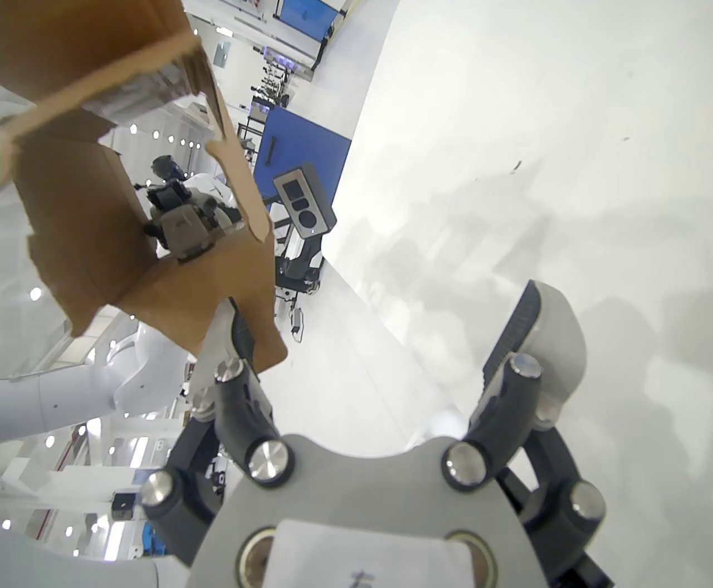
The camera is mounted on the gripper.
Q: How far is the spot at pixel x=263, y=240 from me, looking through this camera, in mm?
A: 119mm
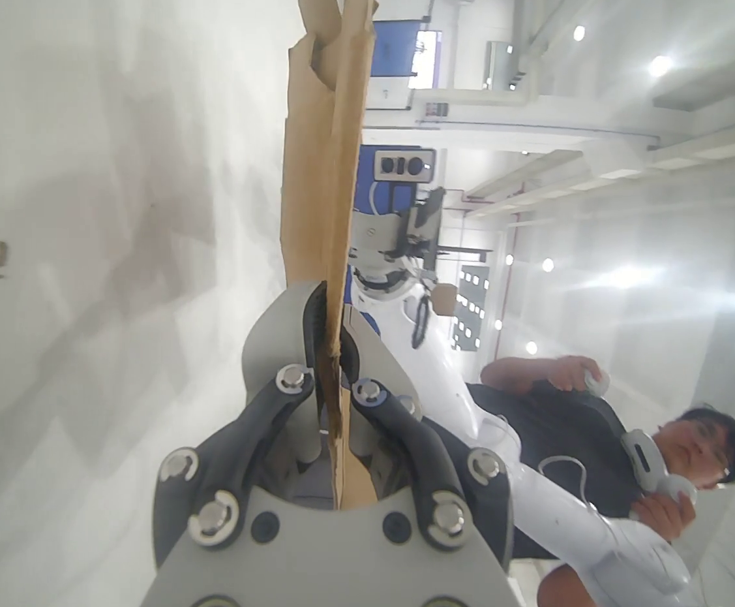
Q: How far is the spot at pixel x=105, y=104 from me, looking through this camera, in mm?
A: 116mm
